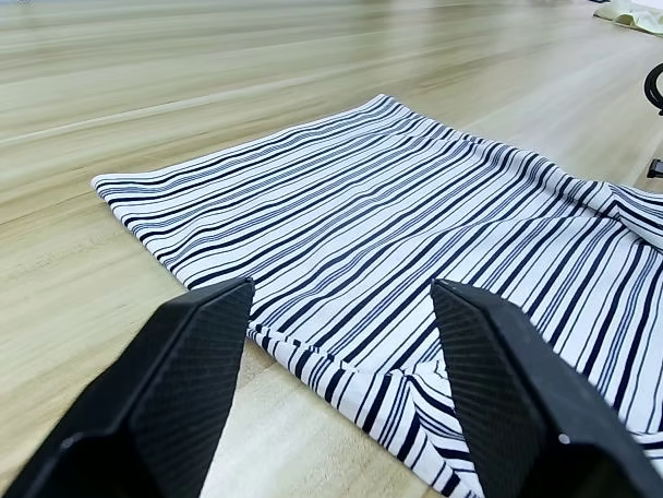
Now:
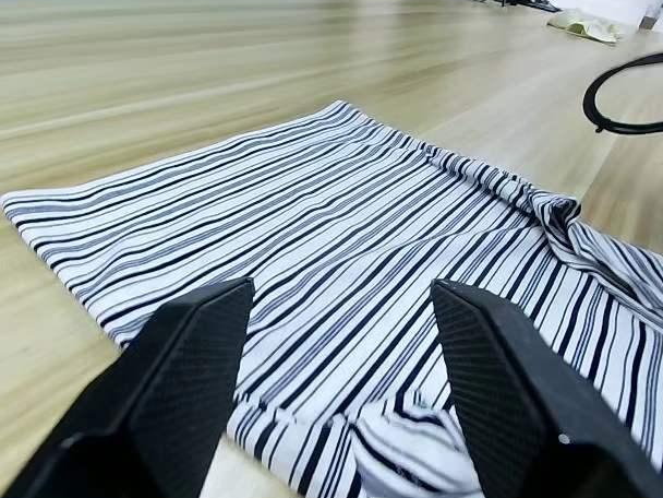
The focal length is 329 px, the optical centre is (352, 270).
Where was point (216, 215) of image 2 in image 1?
[275, 200]
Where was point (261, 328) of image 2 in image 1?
[320, 297]
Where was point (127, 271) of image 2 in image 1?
[204, 245]
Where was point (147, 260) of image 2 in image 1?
[220, 237]
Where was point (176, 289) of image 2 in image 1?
[245, 262]
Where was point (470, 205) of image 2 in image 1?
[514, 194]
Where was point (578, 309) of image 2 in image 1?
[621, 293]
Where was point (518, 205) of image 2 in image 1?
[566, 193]
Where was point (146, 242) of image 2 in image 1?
[217, 222]
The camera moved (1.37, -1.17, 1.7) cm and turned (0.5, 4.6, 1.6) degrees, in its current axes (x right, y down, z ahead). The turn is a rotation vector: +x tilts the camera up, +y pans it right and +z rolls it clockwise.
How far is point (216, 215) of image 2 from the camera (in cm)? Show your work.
Same point in image 1: (275, 200)
Lens distortion: small
With the camera's turn undone = (275, 200) rotated by (-0.5, -4.6, -1.6) degrees = (245, 204)
Disparity in x = 245 - 216 = 29 px
Pixels from centre = 245 - 352 = -107 px
Depth = (focal length × move right - pixels from centre × move ahead) / disparity = (329 × 1.37 - (-107) × 1.7) / 29 = (450.73 - (-181.9)) / 29 = 632.63 / 29 = 21.8 cm
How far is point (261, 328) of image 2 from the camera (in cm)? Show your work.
Same point in image 1: (320, 297)
Lens distortion: small
With the camera's turn undone = (320, 297) rotated by (-0.5, -4.6, -1.6) degrees = (294, 301)
Disparity in x = 294 - 261 = 33 px
Pixels from centre = 294 - 352 = -58 px
Depth = (focal length × move right - pixels from centre × move ahead) / disparity = (329 × 1.37 - (-58) × 1.7) / 33 = (450.73 - (-98.6)) / 33 = 549.33 / 33 = 16.6 cm
